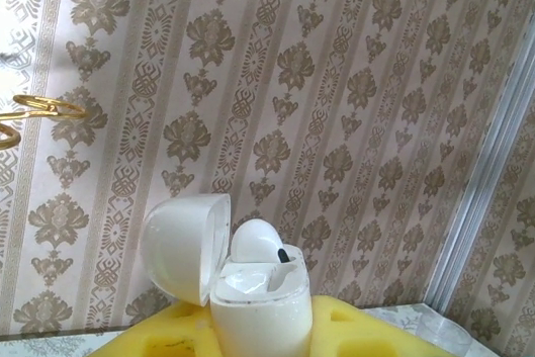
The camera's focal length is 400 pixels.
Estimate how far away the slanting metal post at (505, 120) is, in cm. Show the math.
Actual span ~ 5.1 cm
Edges: (495, 116), (518, 125)
Span in pixels = sqrt((518 - 495)**2 + (125 - 116)**2) = 25 px
Depth = focal length * actual span / span in pixels = 400 * 5.1 / 25 = 81.6 cm
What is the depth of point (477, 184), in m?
0.903
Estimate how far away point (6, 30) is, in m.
0.413
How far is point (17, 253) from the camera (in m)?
0.485
